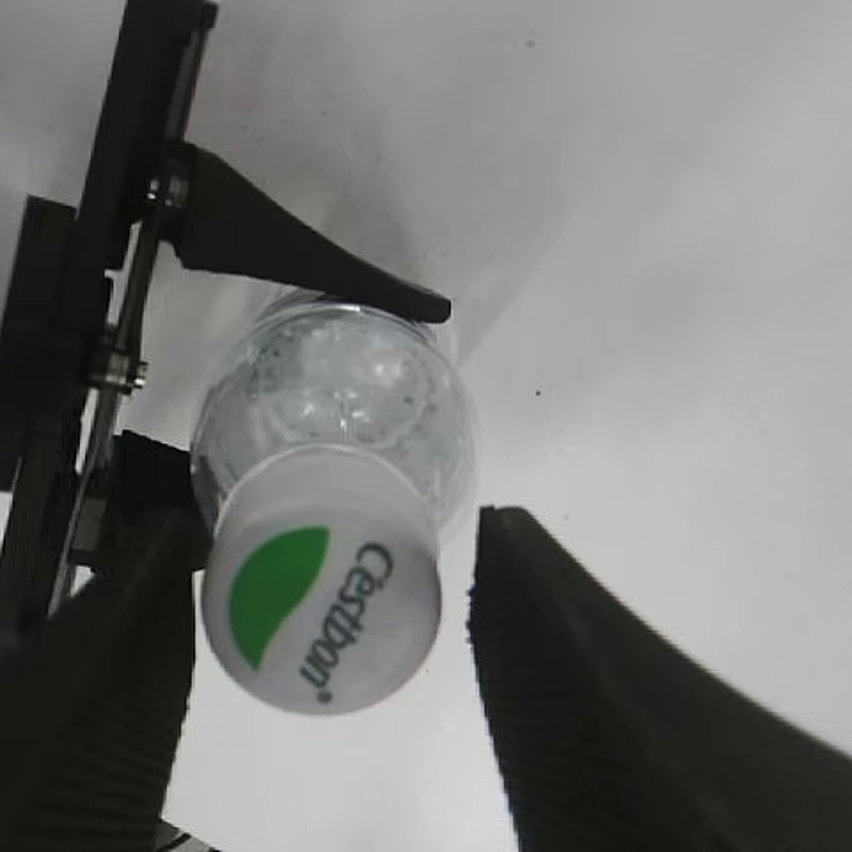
how far is the white cap at x=320, y=602 off the gripper centerline, left or right in cm? left 0.2
